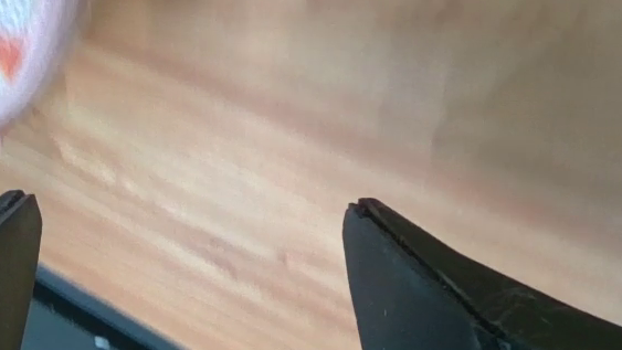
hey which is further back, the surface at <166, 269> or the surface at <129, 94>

surface at <166, 269>

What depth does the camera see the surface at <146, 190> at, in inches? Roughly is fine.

9

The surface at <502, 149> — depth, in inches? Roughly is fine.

6

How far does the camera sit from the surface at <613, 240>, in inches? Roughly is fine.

6

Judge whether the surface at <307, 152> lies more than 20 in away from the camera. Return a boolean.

False

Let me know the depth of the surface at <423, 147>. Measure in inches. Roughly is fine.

7

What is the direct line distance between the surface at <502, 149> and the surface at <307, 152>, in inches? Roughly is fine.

2

